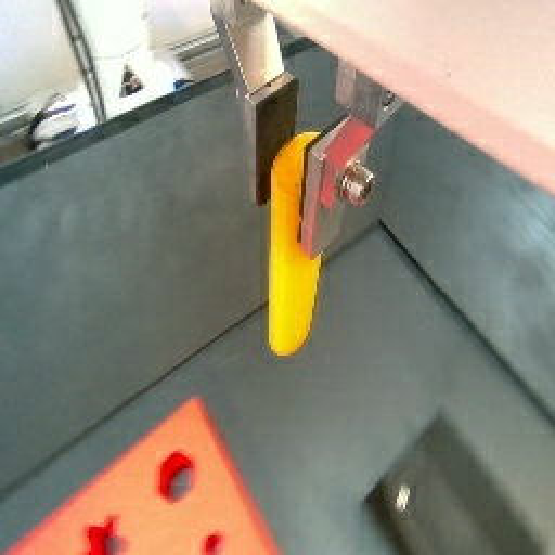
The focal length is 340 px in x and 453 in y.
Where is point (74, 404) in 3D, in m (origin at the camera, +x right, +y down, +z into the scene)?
(-0.212, 0.101, 0.364)

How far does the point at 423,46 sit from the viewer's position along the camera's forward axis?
64 millimetres

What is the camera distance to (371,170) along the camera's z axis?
1.642 ft

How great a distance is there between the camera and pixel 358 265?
488 millimetres

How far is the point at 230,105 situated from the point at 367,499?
364 mm

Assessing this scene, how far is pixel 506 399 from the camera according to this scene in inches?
15.64

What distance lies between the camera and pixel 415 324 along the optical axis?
444 mm

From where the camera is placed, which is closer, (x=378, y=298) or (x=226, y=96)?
(x=226, y=96)

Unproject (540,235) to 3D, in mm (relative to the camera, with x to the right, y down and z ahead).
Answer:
(315, -39, 392)

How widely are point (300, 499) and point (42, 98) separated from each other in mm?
739

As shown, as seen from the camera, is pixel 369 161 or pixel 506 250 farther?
pixel 369 161

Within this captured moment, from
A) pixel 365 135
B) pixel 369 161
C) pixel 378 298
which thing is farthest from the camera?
pixel 369 161

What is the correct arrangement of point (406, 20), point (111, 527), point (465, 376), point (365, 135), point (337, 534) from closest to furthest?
point (406, 20), point (365, 135), point (111, 527), point (337, 534), point (465, 376)

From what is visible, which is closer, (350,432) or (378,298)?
(350,432)

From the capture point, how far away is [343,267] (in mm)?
485

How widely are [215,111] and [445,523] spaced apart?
412 millimetres

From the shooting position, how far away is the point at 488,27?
0.059m

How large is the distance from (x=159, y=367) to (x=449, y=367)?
1.159ft

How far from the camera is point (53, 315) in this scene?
13.65 inches

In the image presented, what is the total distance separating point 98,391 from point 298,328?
0.280 m

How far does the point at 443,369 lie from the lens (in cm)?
41.5

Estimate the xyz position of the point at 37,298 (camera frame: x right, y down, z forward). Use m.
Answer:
(-0.236, 0.014, 0.340)

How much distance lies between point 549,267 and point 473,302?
0.083m
